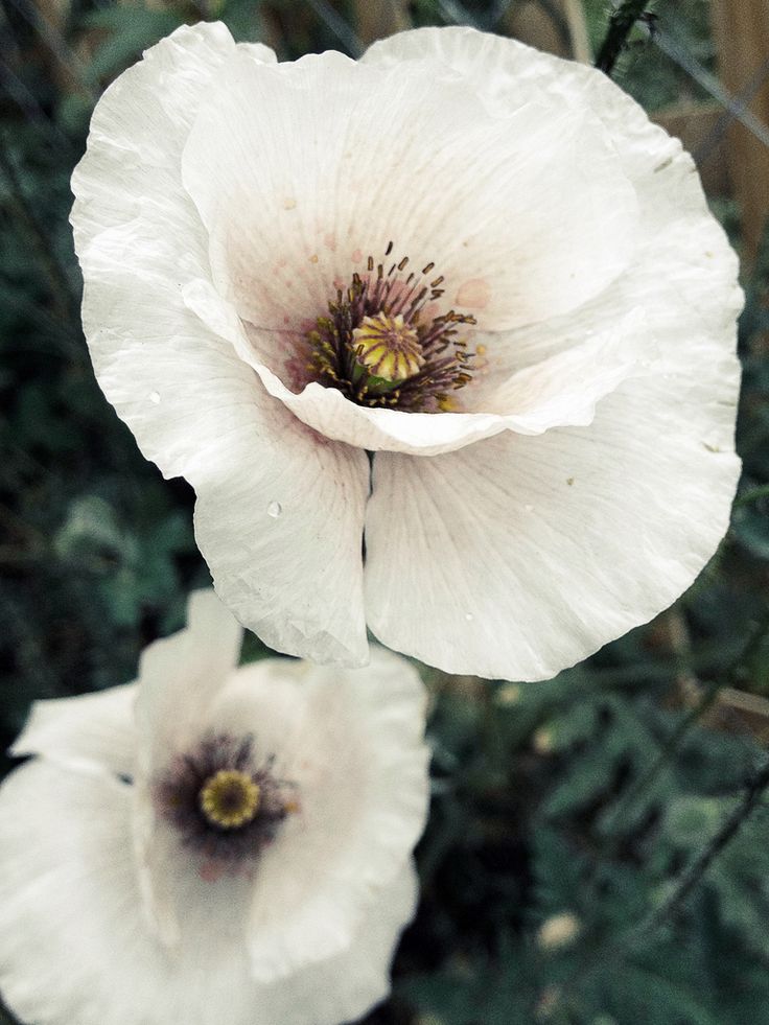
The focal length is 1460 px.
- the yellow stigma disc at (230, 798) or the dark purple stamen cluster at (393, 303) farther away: yellow stigma disc
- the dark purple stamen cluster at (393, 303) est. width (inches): 0.8
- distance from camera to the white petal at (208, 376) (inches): 6.1
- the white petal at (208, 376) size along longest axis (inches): 2.5
